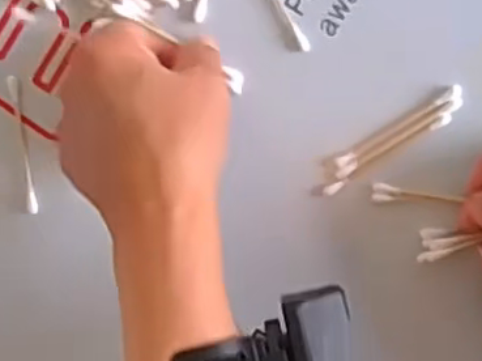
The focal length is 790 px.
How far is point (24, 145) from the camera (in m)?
0.424
